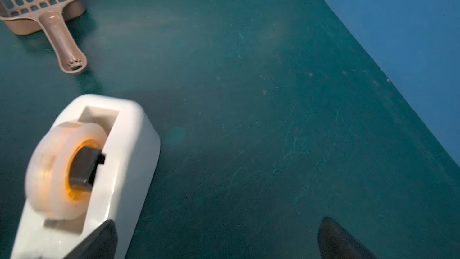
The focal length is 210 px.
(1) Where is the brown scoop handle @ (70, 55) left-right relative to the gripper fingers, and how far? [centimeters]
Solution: 14.1 cm to the left.
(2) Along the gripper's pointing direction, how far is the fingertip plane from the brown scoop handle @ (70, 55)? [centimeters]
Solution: That'd be 14.7 cm.
